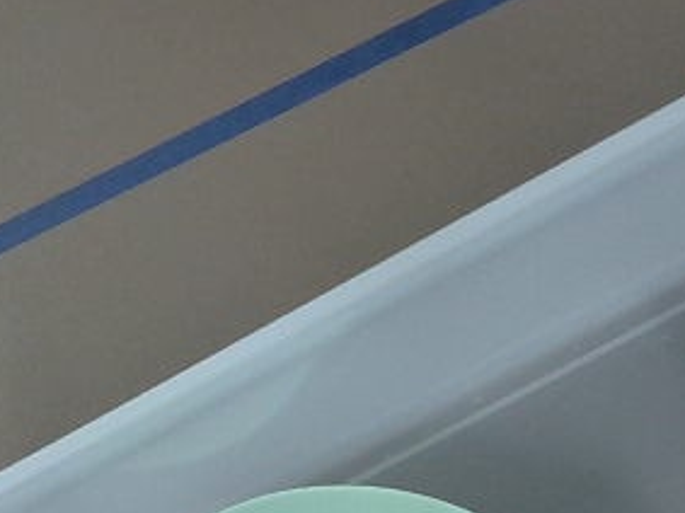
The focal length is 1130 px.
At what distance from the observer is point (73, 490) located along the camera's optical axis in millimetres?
242

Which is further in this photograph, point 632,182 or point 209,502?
point 209,502

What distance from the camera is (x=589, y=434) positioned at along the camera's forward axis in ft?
1.014

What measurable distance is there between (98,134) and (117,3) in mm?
49

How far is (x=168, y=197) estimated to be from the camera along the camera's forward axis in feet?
1.165

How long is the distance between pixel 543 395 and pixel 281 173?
0.344 feet

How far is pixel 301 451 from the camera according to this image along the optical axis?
0.304 meters

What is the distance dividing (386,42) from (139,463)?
17.1 centimetres

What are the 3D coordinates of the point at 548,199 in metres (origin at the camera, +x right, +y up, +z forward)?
(0.041, 0.011, 0.231)

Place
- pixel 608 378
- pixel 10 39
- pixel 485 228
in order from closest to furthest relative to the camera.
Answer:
1. pixel 485 228
2. pixel 608 378
3. pixel 10 39

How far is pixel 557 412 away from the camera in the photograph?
1.025ft

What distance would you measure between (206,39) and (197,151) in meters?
0.040

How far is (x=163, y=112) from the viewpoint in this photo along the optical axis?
36.5cm

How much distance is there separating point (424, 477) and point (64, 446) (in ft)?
0.387

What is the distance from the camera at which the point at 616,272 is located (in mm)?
297

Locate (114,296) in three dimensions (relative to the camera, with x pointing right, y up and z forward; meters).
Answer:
(-0.071, -0.012, 0.347)

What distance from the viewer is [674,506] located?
0.299 m

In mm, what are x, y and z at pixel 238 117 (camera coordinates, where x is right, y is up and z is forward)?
(-33, 44, 361)

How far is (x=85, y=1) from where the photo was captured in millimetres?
385

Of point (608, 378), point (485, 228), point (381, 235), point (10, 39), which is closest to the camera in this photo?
point (485, 228)

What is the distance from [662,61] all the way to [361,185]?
9.5 centimetres

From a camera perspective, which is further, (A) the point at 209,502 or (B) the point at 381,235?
(B) the point at 381,235

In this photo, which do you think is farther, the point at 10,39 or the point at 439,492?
the point at 10,39
